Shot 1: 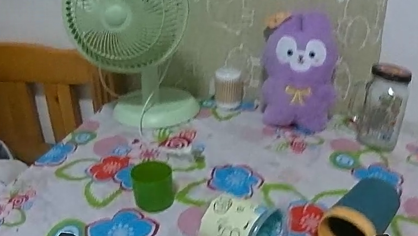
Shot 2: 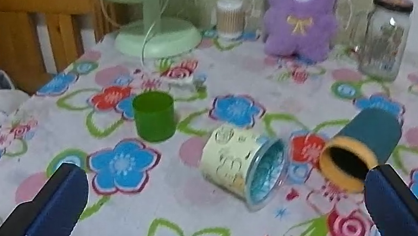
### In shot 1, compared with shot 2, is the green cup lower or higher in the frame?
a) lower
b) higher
a) lower

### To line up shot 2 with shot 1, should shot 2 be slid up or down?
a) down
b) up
a) down

